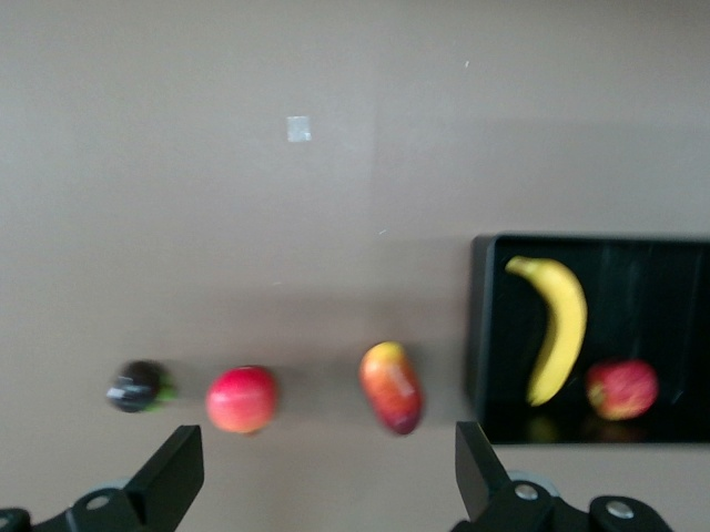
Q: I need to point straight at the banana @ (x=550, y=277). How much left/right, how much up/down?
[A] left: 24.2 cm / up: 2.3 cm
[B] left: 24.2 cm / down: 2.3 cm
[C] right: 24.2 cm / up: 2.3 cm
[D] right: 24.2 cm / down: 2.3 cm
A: C
